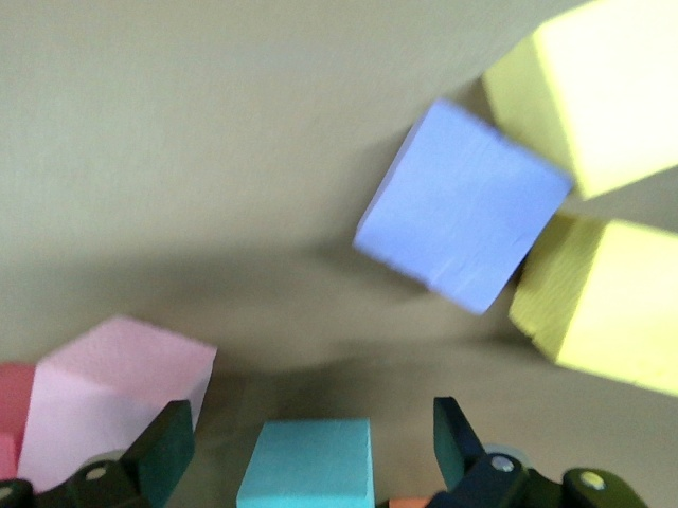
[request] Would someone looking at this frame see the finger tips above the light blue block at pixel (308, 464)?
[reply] Yes.
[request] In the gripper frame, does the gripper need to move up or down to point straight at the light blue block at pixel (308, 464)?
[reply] Down.
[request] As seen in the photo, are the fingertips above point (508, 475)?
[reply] Yes.
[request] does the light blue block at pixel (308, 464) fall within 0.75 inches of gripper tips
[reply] No.
